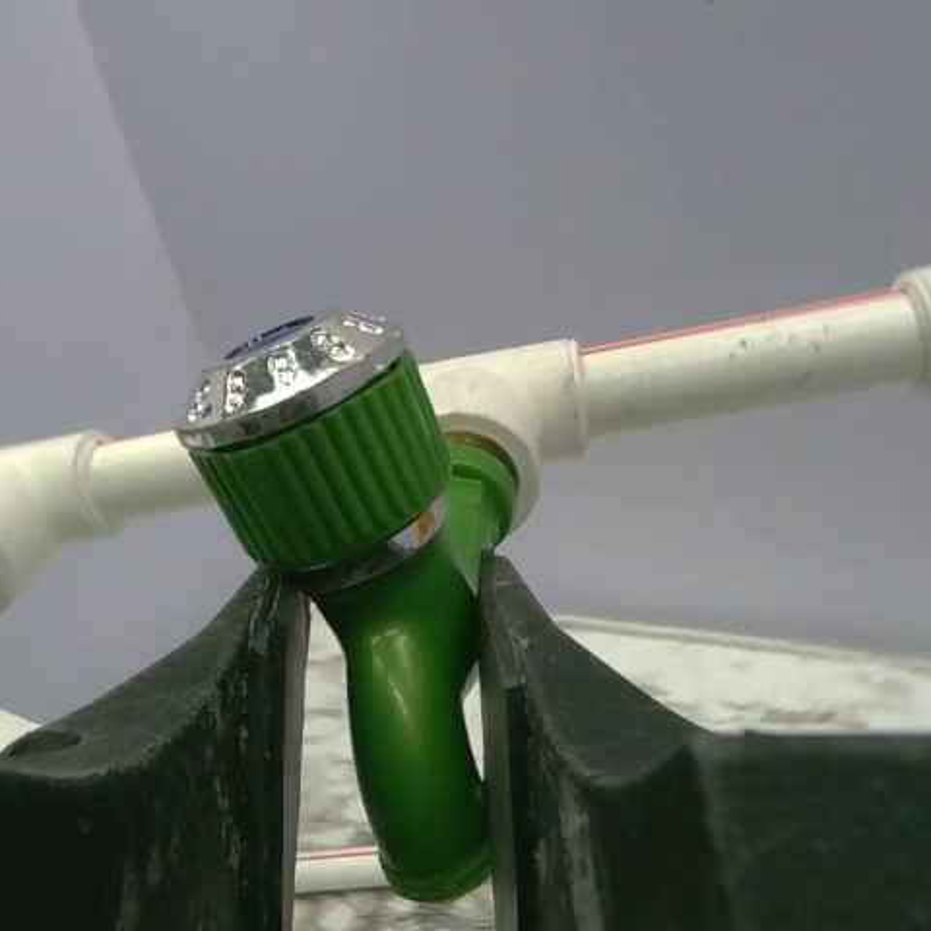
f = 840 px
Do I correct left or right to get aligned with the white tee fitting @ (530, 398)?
right
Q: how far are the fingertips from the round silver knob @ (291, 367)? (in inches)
1.8
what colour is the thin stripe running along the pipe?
red
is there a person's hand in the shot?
No, there's no hand visible.
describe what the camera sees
A dark two-jaw gripper is positioned around a green tap with a ribbed, silver-topped knob, which is attached to a white pipe in front of a grey wall.
